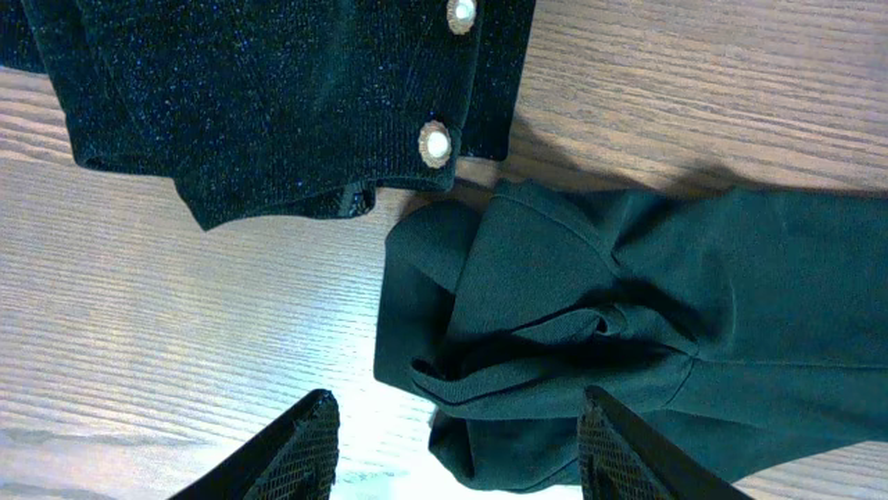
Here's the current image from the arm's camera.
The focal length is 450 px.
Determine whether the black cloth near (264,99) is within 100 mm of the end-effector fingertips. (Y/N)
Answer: N
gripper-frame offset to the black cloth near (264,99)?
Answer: left by 102 mm, then up by 38 mm, then forward by 190 mm
